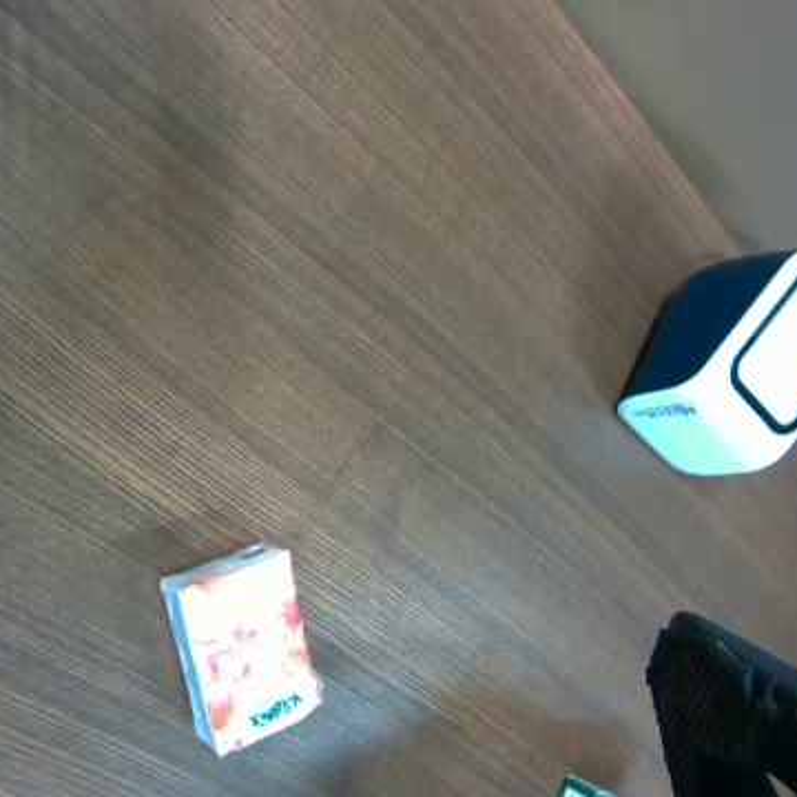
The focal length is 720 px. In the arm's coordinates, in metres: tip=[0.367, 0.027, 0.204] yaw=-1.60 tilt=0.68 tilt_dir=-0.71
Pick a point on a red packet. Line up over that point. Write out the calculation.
Red packet: at (233, 601)
Spot straight below the gripper: (51, 510)
Error right in the picture ≈ 0.068 m
Error up in the picture ≈ -0.036 m
Picture right, in the arm's axes = (cos(yaw), sin(yaw)) = (cos(-1.60), sin(-1.60)) = (-0.029, -1.000)
Picture up, in the arm's axes = (-sin(yaw), cos(yaw)) = (1.000, -0.029)
Move = error right × picture right + error up × picture up = 0.068 × (-0.029, -1.000) + (-0.036) × (1.000, -0.029) = (-0.038, -0.067) m
New position = tip + move = (0.367, 0.027) + (-0.038, -0.067) = (0.329, -0.040) m
Length of the move = √((-0.038)² + (-0.067)²) = 0.077 m
Lined up to begin with (within 0.02 m)? 0.077 ≥ 0.02, so no
